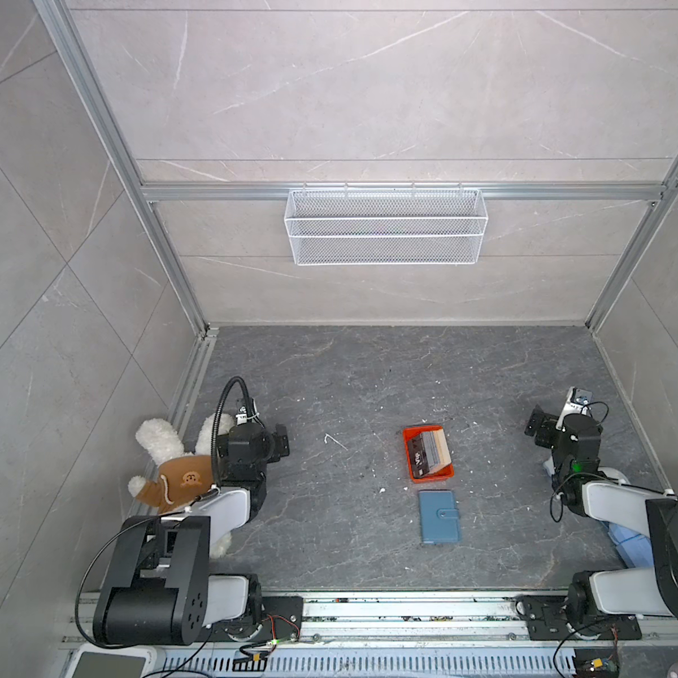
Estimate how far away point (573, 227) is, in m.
1.028
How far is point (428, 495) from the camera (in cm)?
89.7
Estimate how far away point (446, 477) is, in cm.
91.5
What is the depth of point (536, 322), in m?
1.268
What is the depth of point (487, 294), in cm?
119.1
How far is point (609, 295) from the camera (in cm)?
116.5
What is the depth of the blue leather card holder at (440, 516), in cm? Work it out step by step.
Opposite edges: (440, 489), (440, 544)
Actual size ≈ 11.4 cm
Size in pixels = 544 - 489 = 55 px
Focal length ≈ 410 px
Distance = focal length × actual size / size in pixels = 410 × 11.4 / 55 = 85.0 cm
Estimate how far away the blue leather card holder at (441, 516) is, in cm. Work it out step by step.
Opposite edges: (420, 516), (462, 516)
Actual size ≈ 8.7 cm
Size in pixels = 462 - 420 = 42 px
Distance = focal length × actual size / size in pixels = 410 × 8.7 / 42 = 84.9 cm
